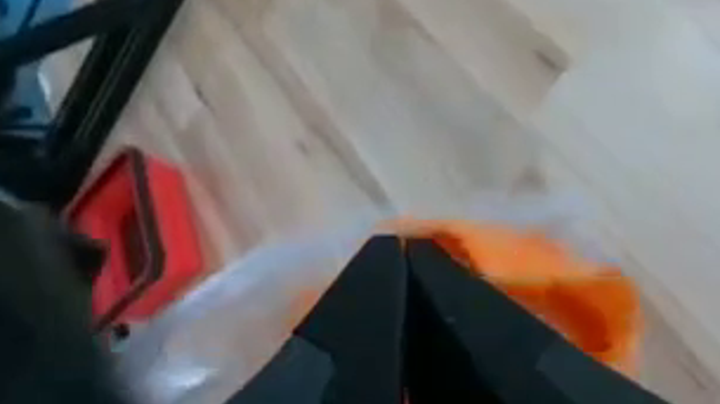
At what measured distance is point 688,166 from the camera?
0.341 meters

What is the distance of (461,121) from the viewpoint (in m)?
0.430

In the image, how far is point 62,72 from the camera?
31.05 inches

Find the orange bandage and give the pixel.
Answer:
[522,289]

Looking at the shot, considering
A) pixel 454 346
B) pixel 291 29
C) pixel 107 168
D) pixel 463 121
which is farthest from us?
pixel 107 168

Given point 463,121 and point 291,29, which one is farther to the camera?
point 291,29

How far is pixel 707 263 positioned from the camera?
33.3cm

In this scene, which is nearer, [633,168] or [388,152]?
[633,168]

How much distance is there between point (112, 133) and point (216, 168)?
178mm

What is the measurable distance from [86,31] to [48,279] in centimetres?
54.4

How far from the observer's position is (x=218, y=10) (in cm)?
61.1

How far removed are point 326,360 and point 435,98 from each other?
0.382 metres

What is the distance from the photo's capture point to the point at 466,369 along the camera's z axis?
0.074 metres

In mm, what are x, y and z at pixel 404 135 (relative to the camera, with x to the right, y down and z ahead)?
(26, -40, 458)

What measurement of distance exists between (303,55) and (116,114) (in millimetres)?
257

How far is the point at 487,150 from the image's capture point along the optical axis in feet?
1.362

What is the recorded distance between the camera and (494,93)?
1.365 ft

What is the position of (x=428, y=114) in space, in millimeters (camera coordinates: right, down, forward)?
(40, -51, 446)
